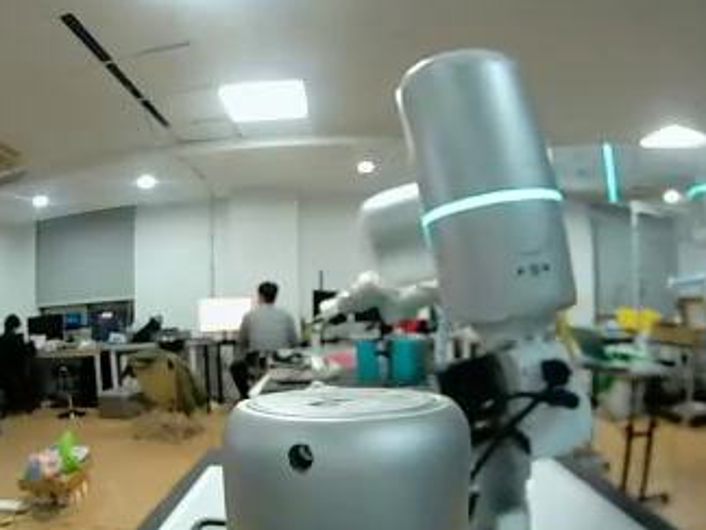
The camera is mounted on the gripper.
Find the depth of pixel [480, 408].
0.3 meters
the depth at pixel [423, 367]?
1.8 meters
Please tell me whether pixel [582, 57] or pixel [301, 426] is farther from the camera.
pixel [582, 57]
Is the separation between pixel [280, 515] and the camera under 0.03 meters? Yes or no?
no
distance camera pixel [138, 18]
2.1 meters
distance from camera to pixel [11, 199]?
4.2 meters
